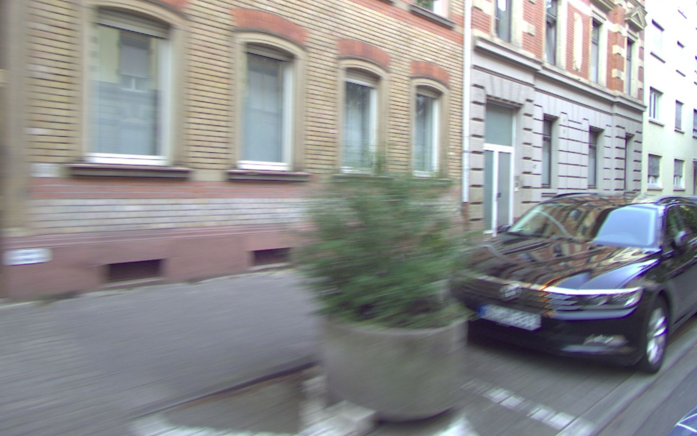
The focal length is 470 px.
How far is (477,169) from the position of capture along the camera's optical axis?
11.0 meters

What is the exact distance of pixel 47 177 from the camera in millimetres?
5012

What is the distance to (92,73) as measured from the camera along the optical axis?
5.80 m

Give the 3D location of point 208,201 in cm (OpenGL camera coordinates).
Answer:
(-197, 22, -647)

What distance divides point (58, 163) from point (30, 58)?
3.71 feet

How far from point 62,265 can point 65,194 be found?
0.77 m

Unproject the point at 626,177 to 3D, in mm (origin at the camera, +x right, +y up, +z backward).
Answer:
(10236, 1472, -18288)

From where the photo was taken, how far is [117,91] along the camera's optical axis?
6058 millimetres

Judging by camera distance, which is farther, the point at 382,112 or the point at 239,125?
the point at 382,112

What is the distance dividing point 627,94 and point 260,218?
16173 mm

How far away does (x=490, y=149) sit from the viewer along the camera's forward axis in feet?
39.0

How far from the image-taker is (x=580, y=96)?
15.4 metres

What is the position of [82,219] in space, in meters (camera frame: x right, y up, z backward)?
(-3.12, -0.03, -5.32)

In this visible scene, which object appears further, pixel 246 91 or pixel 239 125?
pixel 246 91

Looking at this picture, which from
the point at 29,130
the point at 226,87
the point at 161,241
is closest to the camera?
the point at 29,130

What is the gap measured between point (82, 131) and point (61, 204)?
0.85 metres

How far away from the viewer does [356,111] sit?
926 cm

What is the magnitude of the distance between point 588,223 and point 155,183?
234 inches

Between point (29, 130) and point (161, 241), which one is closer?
point (29, 130)

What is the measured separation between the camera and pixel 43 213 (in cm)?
502

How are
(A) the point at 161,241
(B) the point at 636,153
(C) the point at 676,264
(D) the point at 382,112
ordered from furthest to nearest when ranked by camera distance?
(B) the point at 636,153 → (D) the point at 382,112 → (A) the point at 161,241 → (C) the point at 676,264

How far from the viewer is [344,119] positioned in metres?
9.02

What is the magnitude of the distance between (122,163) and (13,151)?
48.8 inches
